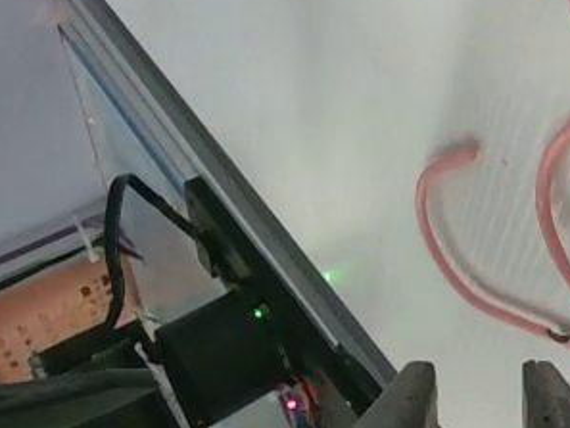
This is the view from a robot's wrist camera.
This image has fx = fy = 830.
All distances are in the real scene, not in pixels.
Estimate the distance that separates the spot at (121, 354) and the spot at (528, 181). 27.8 cm
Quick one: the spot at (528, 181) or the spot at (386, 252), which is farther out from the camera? the spot at (386, 252)
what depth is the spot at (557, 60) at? 19.2 cm
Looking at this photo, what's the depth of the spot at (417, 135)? 26.9 cm
